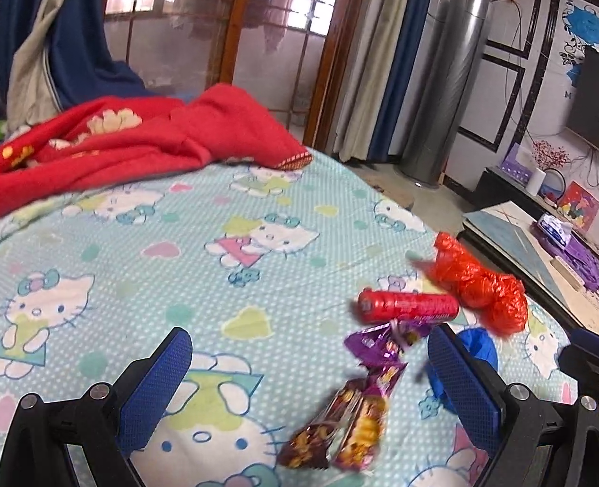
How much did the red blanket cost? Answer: Can't tell from a photo
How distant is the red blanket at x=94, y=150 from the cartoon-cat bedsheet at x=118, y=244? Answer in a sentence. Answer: The vector from the cartoon-cat bedsheet at x=118, y=244 to the red blanket at x=94, y=150 has a length of 18.1cm.
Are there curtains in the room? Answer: Yes, there are curtains by the windows and door.
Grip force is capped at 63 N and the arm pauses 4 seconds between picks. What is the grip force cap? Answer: 63 N
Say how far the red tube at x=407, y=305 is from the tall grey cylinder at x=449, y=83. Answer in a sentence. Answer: Measured in 3D, the distance from the red tube at x=407, y=305 to the tall grey cylinder at x=449, y=83 is 227.4cm.
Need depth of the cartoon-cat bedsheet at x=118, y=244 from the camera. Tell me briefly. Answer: The depth of the cartoon-cat bedsheet at x=118, y=244 is 25.0cm.
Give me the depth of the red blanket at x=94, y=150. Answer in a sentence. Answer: Relative to the camera, the red blanket at x=94, y=150 sits at a depth of 31.6cm.
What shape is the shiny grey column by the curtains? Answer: A tall cylinder
